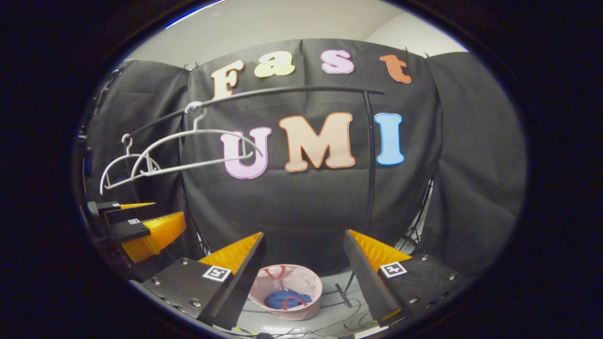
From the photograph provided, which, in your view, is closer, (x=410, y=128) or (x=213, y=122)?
(x=410, y=128)

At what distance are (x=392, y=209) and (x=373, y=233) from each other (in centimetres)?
20.3

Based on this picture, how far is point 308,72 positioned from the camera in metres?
0.66

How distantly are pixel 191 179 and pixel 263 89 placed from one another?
0.78 m

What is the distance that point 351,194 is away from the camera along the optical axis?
2.373ft

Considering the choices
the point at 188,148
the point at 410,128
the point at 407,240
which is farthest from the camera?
the point at 407,240

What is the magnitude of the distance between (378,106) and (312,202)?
0.67m

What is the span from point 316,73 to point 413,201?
1.04 meters

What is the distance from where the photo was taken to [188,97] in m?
0.74

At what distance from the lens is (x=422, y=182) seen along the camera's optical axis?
2.339 ft

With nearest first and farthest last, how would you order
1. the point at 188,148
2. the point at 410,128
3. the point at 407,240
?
the point at 410,128 → the point at 188,148 → the point at 407,240

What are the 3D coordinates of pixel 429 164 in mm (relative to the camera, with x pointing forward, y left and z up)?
(674, -775, 62)

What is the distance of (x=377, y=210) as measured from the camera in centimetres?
71.7

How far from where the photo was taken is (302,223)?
2.486 feet

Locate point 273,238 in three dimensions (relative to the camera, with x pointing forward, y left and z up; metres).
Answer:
(0.783, 0.167, -0.422)

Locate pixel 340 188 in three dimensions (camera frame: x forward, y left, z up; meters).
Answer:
(0.728, -0.191, -0.085)

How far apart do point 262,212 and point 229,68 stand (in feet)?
3.60

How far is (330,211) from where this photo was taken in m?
0.74

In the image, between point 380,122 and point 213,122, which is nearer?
point 380,122

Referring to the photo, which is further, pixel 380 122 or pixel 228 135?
pixel 228 135

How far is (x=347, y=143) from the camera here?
2.284 feet

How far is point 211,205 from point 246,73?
96.5 cm

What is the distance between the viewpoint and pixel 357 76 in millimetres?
629
